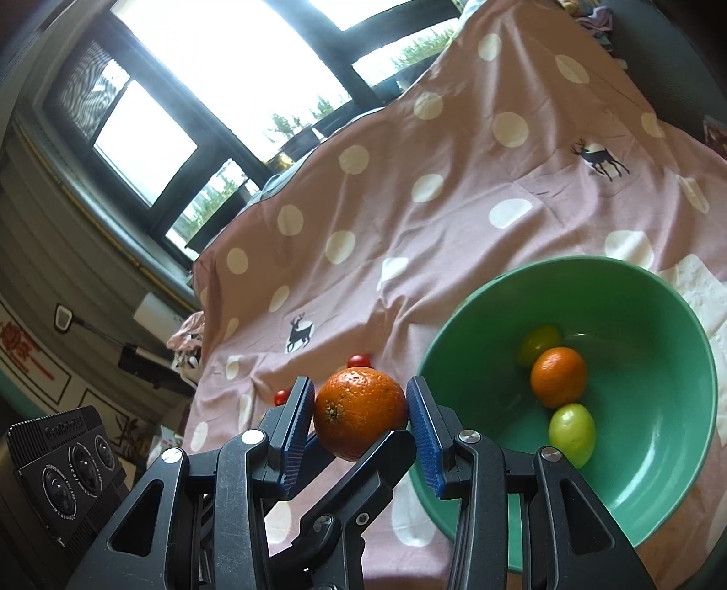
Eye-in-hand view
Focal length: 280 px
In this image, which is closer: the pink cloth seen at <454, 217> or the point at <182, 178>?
The closer one is the pink cloth seen at <454, 217>.

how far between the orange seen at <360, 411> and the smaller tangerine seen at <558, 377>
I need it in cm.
Close to 14.2 cm.

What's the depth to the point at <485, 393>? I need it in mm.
Close to 202 mm.

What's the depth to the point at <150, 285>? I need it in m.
Maybe 1.067 m.

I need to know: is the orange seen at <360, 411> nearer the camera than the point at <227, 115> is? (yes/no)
yes

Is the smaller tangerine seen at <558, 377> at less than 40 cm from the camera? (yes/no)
yes

